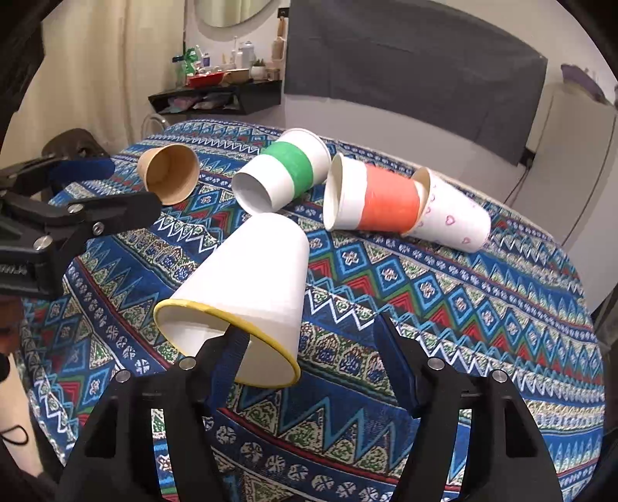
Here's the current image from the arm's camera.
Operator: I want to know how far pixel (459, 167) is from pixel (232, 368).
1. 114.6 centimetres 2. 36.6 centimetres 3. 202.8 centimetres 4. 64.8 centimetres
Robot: 1
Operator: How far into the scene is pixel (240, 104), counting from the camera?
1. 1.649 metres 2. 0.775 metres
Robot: 2
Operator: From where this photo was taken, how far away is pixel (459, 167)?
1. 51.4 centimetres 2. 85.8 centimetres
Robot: 2
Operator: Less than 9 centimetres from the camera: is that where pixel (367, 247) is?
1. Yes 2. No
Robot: 2
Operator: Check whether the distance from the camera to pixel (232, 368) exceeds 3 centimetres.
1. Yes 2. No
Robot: 1
